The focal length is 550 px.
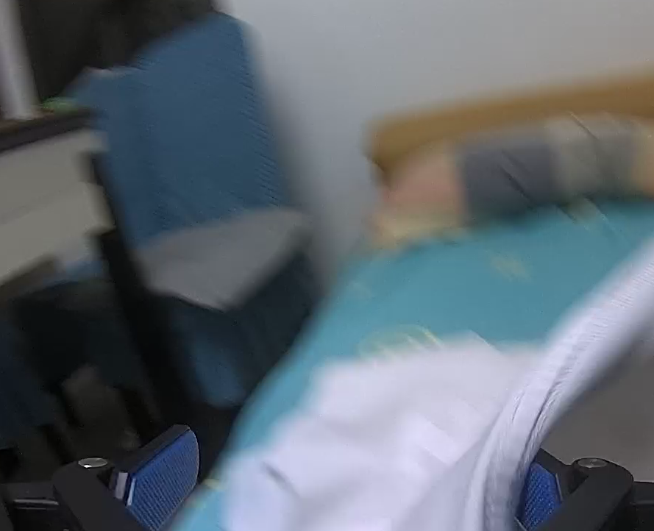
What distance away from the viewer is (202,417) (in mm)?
989

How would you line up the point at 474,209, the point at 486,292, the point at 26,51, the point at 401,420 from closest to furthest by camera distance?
the point at 401,420 < the point at 486,292 < the point at 474,209 < the point at 26,51

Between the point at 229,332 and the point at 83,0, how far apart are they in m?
1.322

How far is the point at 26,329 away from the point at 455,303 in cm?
113.3

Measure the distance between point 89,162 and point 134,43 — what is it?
3.178 feet

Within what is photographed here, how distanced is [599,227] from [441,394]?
0.458m

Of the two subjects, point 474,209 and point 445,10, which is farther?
point 445,10

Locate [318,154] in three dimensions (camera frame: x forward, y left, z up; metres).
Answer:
(1.372, 0.023, 0.282)

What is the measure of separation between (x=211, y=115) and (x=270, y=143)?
0.546 feet

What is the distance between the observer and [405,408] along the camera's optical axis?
15.18 inches

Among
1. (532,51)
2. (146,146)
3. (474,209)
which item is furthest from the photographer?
(146,146)

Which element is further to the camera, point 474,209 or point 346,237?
point 346,237

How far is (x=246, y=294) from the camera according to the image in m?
1.064

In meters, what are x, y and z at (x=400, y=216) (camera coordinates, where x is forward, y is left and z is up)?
(0.850, -0.114, 0.077)

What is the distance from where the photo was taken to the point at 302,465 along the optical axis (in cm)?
36.5

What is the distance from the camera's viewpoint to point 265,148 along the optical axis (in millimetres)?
1183

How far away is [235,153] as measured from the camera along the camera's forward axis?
3.998 feet

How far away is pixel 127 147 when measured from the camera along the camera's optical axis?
1.403 meters

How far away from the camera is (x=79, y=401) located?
1544 millimetres

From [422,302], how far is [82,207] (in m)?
0.529

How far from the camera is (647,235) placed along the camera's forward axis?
2.065 ft

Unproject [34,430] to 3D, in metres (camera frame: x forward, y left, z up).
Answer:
(1.032, 0.637, -0.347)

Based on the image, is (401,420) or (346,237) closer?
(401,420)
